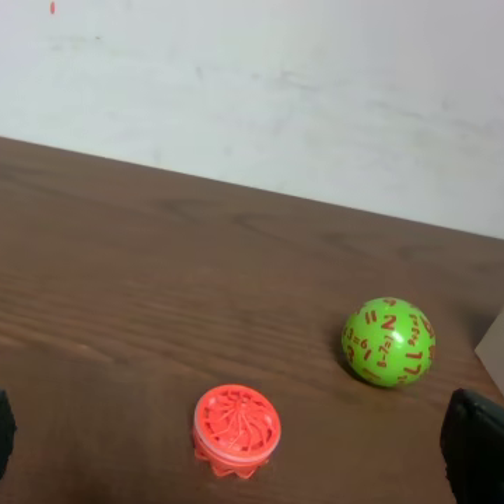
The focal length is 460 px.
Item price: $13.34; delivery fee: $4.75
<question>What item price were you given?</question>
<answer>$13.34</answer>
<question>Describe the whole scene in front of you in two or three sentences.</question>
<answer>A dark brown wood-grain surface runs up to a pale, slightly marked wall. On it are a bright green ball printed with red numbers and sums, and a round orange-red object with a swirling ridged top. Dark gripper parts show at the lower left and right edges, and part of a light-coloured object is visible at the right.</answer>
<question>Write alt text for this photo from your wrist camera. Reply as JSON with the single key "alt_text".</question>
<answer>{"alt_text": "A green ball with red numbers and a round orange-red ridged object on a dark wooden surface, with a pale wall behind."}</answer>
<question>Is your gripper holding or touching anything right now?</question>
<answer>No, the gripper doesn't appear to be holding or touching anything.</answer>
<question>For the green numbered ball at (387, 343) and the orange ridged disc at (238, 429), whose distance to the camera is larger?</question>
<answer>My answer is the green numbered ball.</answer>
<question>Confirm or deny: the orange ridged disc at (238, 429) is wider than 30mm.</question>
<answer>yep</answer>
